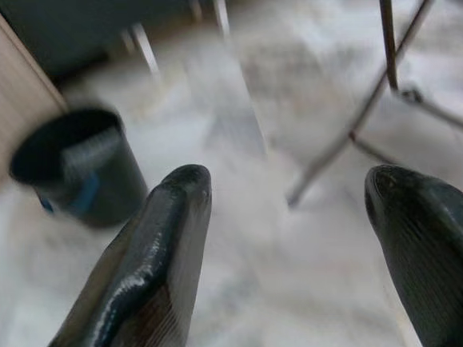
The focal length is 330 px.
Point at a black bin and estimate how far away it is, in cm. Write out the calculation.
Position in the image: (77, 161)
Endpoints: (54, 118), (96, 226)
Apparent size = sqrt((96 - 54)^2 + (226 - 118)^2) = 116 px
Real size ≈ 32.1 cm
Depth = focal length * real size / apparent size = 330 * 32.1 / 116 = 91.3 cm
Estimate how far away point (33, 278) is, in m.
0.916
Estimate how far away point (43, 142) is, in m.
0.906
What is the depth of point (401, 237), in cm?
7.8
